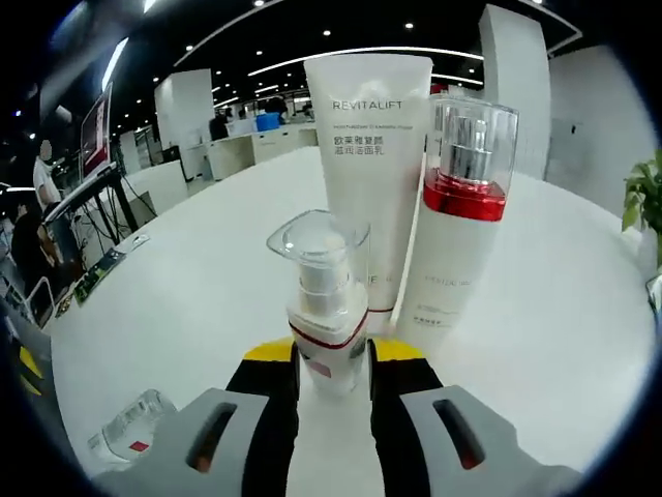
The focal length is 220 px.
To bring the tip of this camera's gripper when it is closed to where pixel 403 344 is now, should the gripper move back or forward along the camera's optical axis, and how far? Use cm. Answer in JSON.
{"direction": "back", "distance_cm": 3.1}

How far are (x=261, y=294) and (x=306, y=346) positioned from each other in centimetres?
14.1

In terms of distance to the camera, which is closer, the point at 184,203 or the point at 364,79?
the point at 364,79

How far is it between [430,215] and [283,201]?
0.363m

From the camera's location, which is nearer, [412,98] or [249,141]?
[412,98]

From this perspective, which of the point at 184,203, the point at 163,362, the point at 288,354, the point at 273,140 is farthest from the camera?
the point at 273,140

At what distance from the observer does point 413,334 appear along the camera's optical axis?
0.404 ft

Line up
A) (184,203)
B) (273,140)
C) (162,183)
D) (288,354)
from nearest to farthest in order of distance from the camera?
(288,354)
(184,203)
(162,183)
(273,140)

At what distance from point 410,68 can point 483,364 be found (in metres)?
0.204

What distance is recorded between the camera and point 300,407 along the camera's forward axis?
120 mm

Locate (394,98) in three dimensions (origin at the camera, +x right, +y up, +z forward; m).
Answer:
(0.027, 0.063, 0.077)

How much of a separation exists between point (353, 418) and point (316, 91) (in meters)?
0.191

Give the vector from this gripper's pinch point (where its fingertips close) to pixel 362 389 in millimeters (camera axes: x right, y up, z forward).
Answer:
(10, -48, 2)

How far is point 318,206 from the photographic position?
382 mm

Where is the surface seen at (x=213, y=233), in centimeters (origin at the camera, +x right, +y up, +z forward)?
(-20.2, 1.9, 33.2)

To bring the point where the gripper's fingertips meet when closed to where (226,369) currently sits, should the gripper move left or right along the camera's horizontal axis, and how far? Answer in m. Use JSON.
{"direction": "left", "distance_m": 0.099}

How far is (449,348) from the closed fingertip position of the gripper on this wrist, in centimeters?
9.1

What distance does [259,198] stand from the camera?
1.452ft

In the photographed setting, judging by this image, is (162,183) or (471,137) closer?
(471,137)

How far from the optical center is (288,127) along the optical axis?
8.757ft

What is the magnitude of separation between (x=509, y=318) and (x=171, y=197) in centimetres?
223.5

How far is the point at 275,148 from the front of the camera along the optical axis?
257.6 cm

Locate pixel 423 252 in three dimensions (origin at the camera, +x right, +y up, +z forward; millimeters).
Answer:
(42, -4, 95)

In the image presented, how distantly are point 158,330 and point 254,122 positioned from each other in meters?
3.391

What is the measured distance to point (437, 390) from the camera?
0.188 feet

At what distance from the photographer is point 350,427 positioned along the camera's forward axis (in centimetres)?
10.6

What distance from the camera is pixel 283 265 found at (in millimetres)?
251
